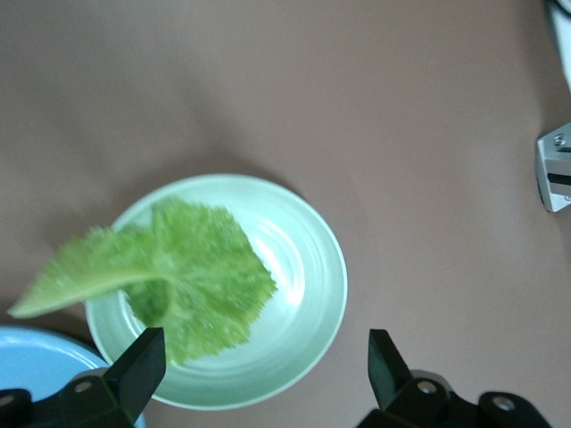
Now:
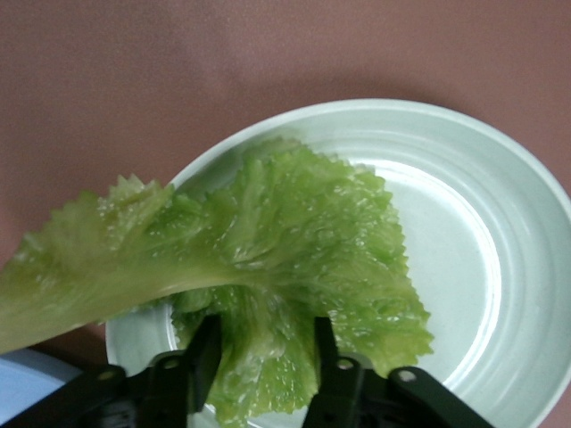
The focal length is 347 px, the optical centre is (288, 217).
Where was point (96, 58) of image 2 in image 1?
[69, 162]
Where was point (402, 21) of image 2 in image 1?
[230, 130]
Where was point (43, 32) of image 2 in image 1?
[40, 153]
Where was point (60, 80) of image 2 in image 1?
[49, 175]
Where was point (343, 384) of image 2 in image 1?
on the gripper
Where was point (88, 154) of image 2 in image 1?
[68, 212]
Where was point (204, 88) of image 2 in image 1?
[130, 172]
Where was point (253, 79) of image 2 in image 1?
[156, 165]
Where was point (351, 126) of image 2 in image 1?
[206, 187]
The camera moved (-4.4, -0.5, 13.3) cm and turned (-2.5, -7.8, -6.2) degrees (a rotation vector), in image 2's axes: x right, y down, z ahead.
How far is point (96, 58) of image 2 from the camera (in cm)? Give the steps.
In image 1: (69, 162)
Lens distortion: small
Corrected for the turn = (69, 162) rotated by (2.5, 7.8, 6.2) degrees = (136, 131)
Shift in y = 131 - 58 = 73 px
Pixels from centre = 131 - 217 = -86 px
Depth = (focal length * move down - pixels from centre * move ahead) / shift = (347 * (-0.5) - (-86) * 13.3) / 73 = (-173.5 - (-1143.8)) / 73 = 970.3 / 73 = 13.3 cm
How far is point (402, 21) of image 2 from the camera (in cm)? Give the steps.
In image 1: (230, 130)
Lens distortion: small
Corrected for the turn = (230, 130) rotated by (2.5, 7.8, 6.2) degrees = (288, 112)
Shift in x = 288 - 402 = -114 px
Pixels from centre = 288 - 288 = 0 px
Depth = (focal length * move right - pixels from centre * move ahead) / shift = (347 * (-4.4) - 0 * 13.3) / (-114) = (-1526.8 - 0) / (-114) = -1526.8 / (-114) = 13.4 cm
